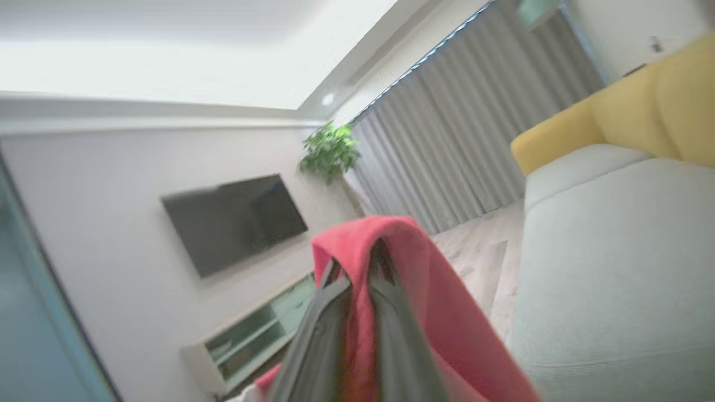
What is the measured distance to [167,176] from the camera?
2243 mm

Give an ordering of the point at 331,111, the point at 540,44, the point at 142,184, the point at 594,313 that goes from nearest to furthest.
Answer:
1. the point at 594,313
2. the point at 142,184
3. the point at 540,44
4. the point at 331,111

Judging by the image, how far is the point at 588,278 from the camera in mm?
530

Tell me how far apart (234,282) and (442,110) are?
116.54 inches

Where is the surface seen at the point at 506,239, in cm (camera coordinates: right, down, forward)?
(113.5, 12.4, 209.9)

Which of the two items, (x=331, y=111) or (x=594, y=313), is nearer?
(x=594, y=313)

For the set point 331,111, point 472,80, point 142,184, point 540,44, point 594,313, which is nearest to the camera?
point 594,313

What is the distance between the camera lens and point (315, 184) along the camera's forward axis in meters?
3.507

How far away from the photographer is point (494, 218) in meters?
2.913

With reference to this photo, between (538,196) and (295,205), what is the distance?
227.5cm

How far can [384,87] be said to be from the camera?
360.2cm

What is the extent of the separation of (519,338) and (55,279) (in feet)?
7.677

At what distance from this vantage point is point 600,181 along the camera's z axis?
3.434 feet

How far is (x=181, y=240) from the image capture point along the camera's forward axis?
207.0 cm

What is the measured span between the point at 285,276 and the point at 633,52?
10.246 ft

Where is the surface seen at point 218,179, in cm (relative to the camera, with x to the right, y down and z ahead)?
(-130.0, -41.3, 256.2)

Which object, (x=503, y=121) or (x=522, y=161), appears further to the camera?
(x=503, y=121)

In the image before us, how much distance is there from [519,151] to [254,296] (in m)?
2.620

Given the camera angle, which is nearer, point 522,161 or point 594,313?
point 594,313

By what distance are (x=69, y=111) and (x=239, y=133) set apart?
1371 mm

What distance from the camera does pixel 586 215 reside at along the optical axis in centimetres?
81.1

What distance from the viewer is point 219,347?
6.041 feet

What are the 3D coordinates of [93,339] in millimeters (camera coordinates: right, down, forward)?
(-1588, 693, 1582)
